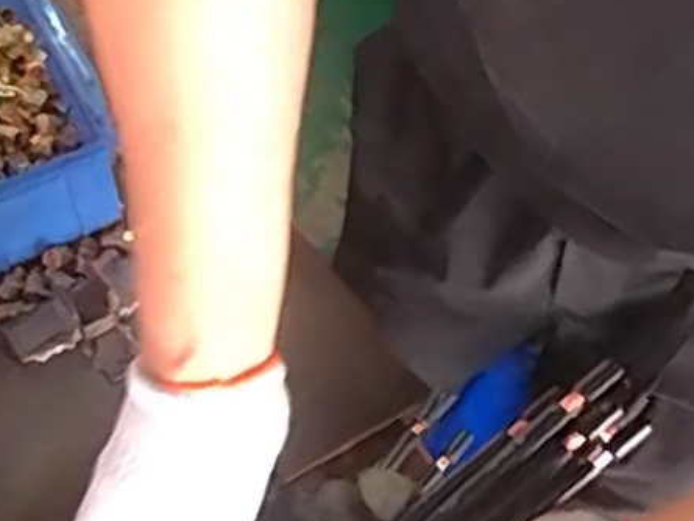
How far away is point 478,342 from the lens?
74.4 centimetres

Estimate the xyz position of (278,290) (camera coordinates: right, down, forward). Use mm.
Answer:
(-29, 13, 413)

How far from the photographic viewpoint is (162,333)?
38.7 cm

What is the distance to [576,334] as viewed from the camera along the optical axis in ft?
2.133

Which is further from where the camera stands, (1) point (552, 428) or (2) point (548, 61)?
(1) point (552, 428)

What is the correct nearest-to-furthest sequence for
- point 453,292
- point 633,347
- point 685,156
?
point 685,156 < point 633,347 < point 453,292

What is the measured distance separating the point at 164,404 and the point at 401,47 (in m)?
0.282

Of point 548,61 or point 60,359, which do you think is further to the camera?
point 60,359

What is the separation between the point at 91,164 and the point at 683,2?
38.1 cm

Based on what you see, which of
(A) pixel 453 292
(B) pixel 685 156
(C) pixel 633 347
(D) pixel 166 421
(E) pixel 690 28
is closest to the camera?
(E) pixel 690 28

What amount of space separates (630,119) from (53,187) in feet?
1.153

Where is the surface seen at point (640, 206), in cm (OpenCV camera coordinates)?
(11.5, -2.2, 41.3)

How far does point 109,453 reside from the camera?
1.334 feet

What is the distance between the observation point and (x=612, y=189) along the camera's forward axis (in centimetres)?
41.9

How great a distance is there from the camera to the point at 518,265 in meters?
0.592

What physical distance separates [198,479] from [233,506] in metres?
0.018

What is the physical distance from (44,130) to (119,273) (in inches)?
4.11

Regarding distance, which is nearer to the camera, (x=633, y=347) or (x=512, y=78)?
(x=512, y=78)

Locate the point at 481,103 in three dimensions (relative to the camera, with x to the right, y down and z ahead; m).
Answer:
(0.062, -0.074, 0.477)

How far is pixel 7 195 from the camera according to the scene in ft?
1.848

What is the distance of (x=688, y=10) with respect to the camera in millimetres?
307

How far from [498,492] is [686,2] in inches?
8.44

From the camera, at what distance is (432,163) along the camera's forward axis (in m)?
0.613
